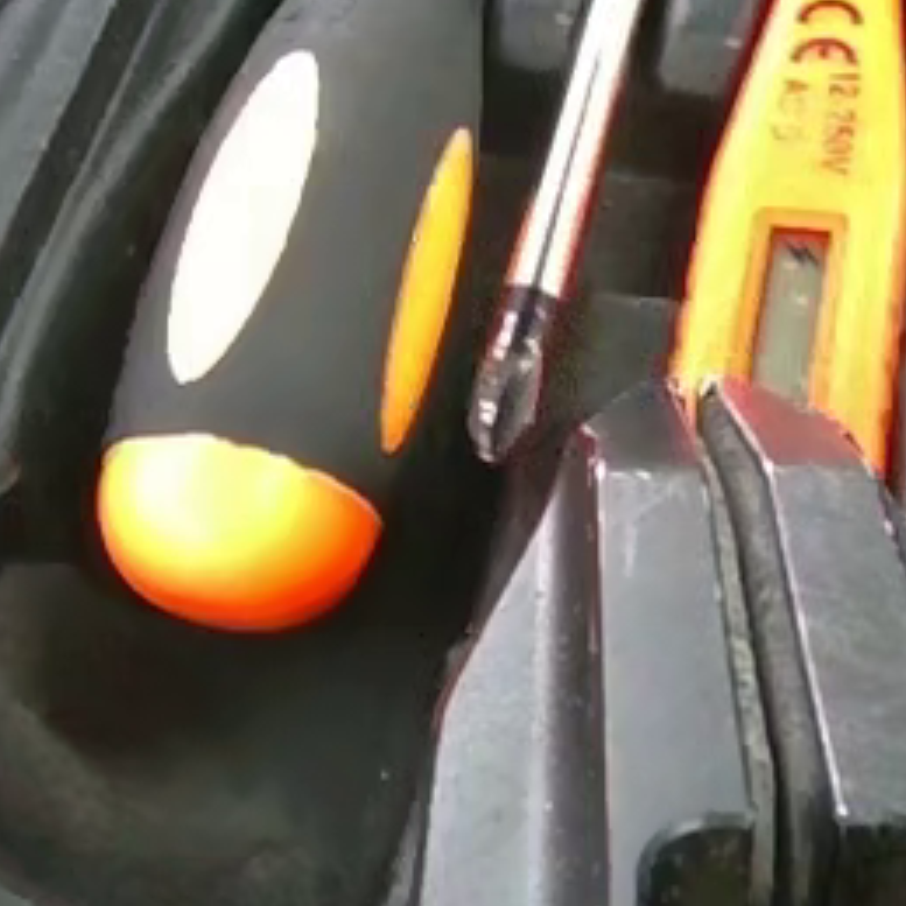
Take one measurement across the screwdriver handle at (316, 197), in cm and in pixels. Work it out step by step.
Physical size ≈ 2.3 cm
Opposite edges: (197, 160), (464, 243)
Size in the image = sqrt((464 - 197)^2 + (243 - 160)^2) = 280 px
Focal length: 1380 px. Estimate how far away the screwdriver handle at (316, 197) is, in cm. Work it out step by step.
Distance from the camera = focal length * physical size / size in the image = 1380 * 2.3 / 280 = 11.3 cm
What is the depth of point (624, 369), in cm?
11.8
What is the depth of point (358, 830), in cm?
9.9
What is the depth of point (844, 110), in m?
0.12
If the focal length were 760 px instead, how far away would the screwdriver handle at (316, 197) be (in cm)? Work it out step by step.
Distance from the camera = focal length * physical size / size in the image = 760 * 2.3 / 280 = 6.2 cm
